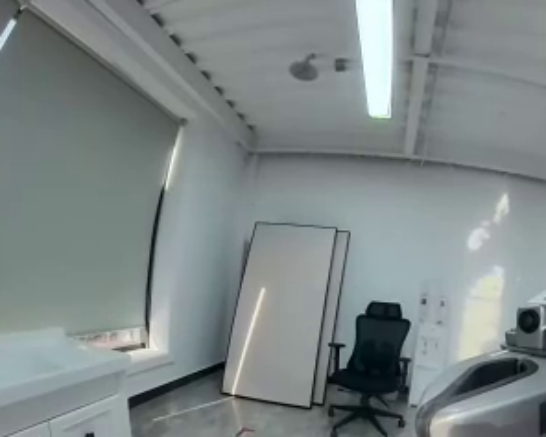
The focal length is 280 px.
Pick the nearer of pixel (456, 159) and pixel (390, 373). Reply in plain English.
Of pixel (456, 159) and pixel (390, 373), the lower depth value goes to pixel (390, 373).
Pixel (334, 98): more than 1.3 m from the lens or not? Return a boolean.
true
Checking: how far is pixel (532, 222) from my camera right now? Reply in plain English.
The image puts pixel (532, 222) at a depth of 2.37 m.
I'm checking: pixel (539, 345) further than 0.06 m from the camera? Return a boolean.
true
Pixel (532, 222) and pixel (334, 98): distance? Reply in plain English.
The vector from pixel (532, 222) to pixel (334, 98) has a length of 2.60 m.
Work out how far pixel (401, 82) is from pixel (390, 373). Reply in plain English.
As the crow flies, pixel (401, 82) to pixel (390, 373) is 2.61 m.
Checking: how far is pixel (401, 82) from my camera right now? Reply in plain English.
Pixel (401, 82) is at a depth of 2.33 m.
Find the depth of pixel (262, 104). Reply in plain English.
The depth of pixel (262, 104) is 3.21 m.
